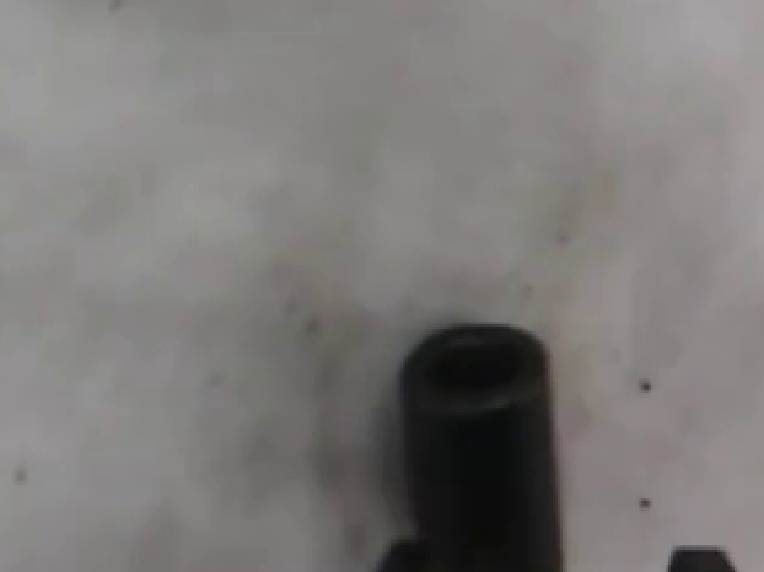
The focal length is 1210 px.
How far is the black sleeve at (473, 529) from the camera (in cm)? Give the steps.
Actual size ≈ 1.8 cm
Edge pixels: (417, 534), (560, 523)
Size in the image = √((560 − 417)² + (534 − 523)²) = 143 px
Depth = focal length × actual size ÷ size in the image = 1210 × 1.8 ÷ 143 = 15.2 cm
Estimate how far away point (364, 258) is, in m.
0.14
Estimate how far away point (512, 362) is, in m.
0.14
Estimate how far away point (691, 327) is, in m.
0.16
